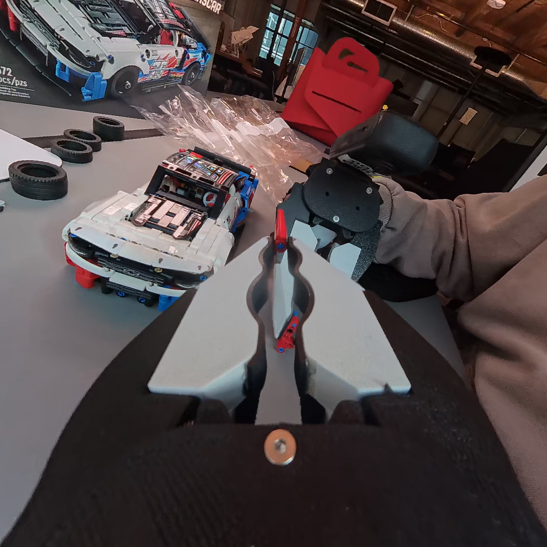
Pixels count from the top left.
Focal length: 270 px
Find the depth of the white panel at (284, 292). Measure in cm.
22.1 cm
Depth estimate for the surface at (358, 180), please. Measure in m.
0.232 m
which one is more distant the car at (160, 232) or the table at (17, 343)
the car
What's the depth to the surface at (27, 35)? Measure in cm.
37.5 cm
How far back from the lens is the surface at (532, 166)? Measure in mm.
635 mm
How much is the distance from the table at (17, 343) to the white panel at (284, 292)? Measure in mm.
174 mm
